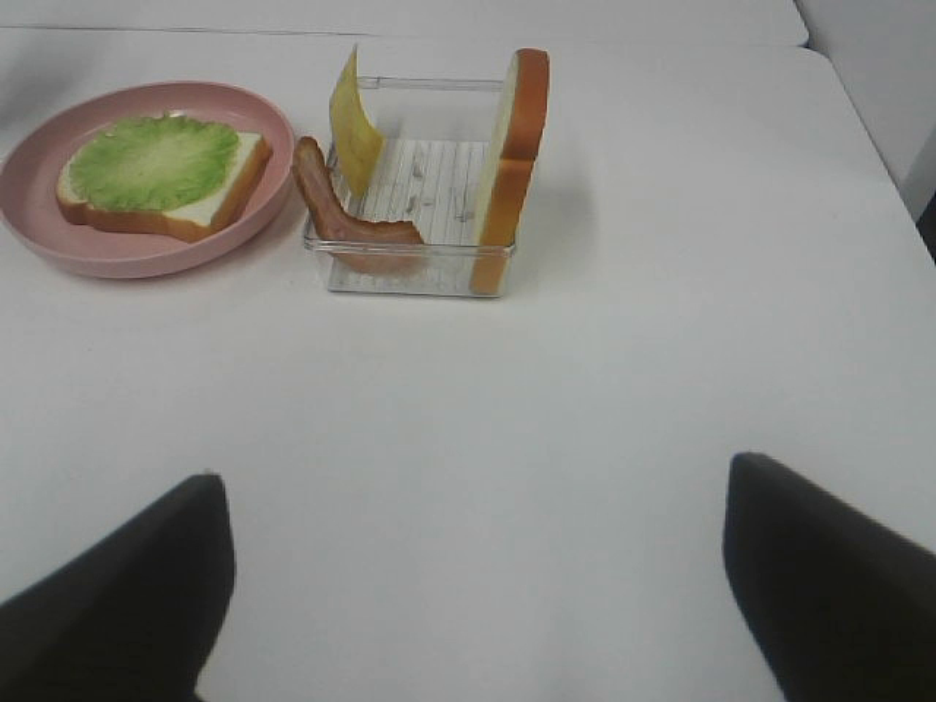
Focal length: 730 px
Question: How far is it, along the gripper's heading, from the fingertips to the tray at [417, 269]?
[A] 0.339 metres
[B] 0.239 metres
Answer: A

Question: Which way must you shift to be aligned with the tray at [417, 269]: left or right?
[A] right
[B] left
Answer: B

